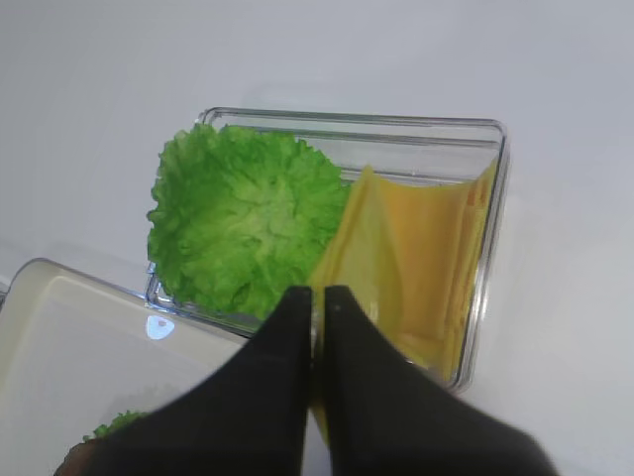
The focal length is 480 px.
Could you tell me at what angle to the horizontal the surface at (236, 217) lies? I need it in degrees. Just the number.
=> 37
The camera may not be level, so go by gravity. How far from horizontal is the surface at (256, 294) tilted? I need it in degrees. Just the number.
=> 17
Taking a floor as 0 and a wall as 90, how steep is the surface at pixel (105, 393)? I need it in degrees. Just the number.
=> 0
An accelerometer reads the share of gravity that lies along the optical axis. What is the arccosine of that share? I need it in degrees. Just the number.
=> 29
